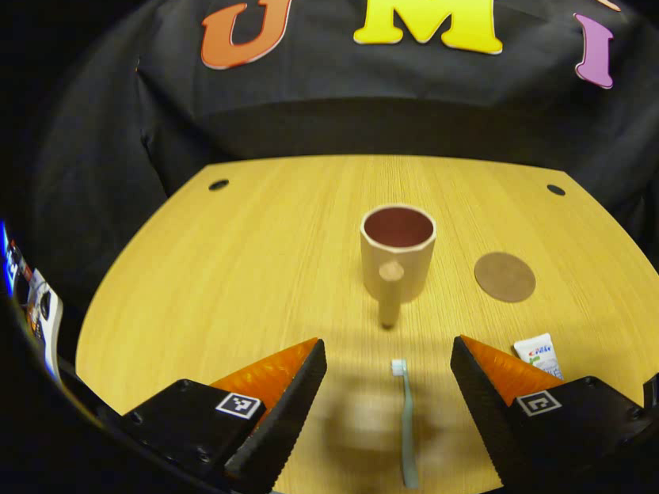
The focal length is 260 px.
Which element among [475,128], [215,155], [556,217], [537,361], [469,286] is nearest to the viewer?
[537,361]

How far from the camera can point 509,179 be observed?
513 millimetres

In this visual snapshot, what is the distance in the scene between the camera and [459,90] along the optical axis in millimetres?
434

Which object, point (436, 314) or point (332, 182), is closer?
point (436, 314)

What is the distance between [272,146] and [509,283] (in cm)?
66.8

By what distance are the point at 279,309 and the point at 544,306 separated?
1.214ft

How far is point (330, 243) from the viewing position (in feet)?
1.318

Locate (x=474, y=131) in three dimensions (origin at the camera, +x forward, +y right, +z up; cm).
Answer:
(50.6, 35.2, 34.1)

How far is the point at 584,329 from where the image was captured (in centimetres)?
20.3

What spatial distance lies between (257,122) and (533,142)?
0.765 m

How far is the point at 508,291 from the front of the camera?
0.285 m

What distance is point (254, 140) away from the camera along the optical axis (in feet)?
2.088

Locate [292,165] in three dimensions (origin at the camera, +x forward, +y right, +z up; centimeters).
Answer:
(63.3, -10.5, 23.8)

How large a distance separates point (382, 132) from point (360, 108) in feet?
0.304

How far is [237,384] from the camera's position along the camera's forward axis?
9.8 cm

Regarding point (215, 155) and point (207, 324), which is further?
point (215, 155)

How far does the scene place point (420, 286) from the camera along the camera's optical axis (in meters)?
0.293

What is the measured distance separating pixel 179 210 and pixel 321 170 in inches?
14.97

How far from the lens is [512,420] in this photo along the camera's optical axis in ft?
0.167

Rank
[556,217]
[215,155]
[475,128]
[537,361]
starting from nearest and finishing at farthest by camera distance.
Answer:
[537,361] → [556,217] → [475,128] → [215,155]

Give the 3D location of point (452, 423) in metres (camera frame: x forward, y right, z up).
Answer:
(0.181, 0.112, -0.214)

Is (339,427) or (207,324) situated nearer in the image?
(339,427)

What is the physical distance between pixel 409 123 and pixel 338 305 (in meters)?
0.515
